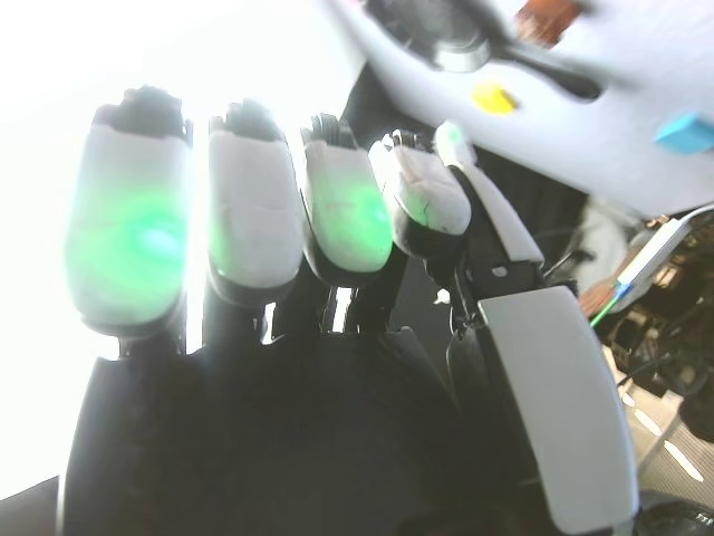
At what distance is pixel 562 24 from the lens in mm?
330
